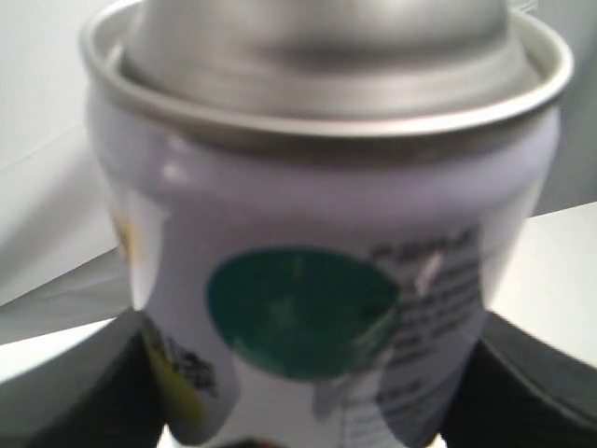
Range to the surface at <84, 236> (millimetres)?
728
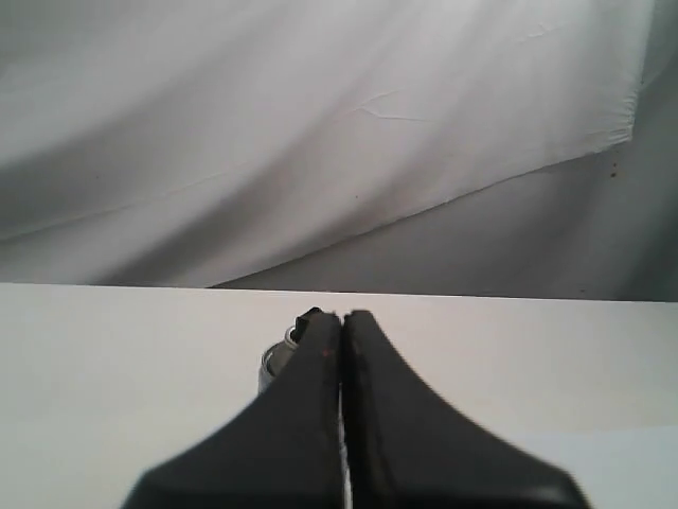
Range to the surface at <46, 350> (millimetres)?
535
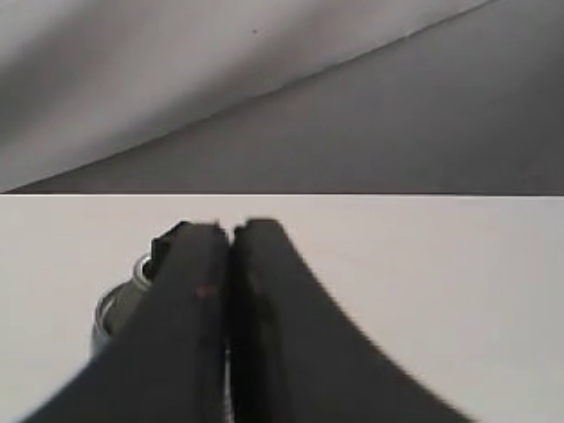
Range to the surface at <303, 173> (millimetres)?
1046
